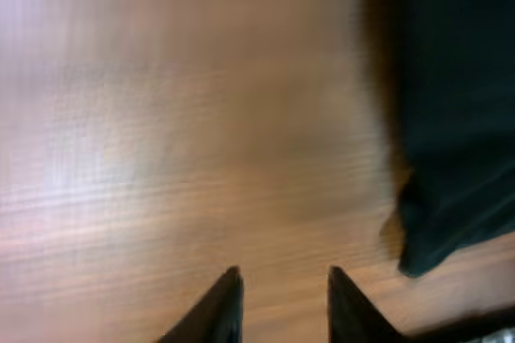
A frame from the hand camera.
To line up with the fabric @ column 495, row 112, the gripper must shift right.
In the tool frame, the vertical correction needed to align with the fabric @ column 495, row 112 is 3.2 centimeters up.
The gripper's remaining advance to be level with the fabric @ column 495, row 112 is 7.8 centimeters.
